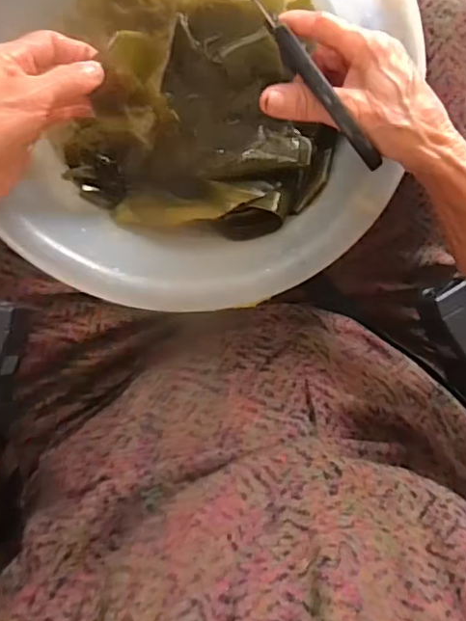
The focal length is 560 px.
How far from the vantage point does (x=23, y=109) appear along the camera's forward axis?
330mm

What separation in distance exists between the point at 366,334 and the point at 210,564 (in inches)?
8.16

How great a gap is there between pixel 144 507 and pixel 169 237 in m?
0.20

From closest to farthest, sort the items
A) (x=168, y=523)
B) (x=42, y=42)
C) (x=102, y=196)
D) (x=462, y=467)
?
(x=168, y=523) < (x=42, y=42) < (x=462, y=467) < (x=102, y=196)

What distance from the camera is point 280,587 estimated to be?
0.901 ft

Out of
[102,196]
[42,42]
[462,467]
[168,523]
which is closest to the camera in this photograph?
[168,523]

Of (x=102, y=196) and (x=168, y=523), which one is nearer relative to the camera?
(x=168, y=523)

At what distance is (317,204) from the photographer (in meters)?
0.44

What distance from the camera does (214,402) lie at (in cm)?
38.2

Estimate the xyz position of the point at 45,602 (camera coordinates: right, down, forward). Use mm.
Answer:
(-92, 146, 357)

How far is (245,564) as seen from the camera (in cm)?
28.8

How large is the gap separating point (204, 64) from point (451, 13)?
0.20m

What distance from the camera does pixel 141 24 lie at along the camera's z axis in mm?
440

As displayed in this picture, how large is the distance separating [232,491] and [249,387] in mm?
78

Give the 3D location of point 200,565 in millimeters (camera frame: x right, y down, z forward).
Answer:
(-10, 108, 284)

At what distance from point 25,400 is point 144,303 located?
0.13 metres

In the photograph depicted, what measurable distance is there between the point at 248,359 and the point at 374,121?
183 millimetres

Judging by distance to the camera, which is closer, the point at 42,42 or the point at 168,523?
the point at 168,523

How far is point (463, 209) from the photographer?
31.3 centimetres

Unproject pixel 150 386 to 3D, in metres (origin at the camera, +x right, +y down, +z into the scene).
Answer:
(-0.051, 0.045, 0.413)

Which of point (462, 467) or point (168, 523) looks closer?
point (168, 523)

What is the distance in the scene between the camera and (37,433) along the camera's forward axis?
1.566 ft

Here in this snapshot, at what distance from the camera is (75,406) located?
47.7cm
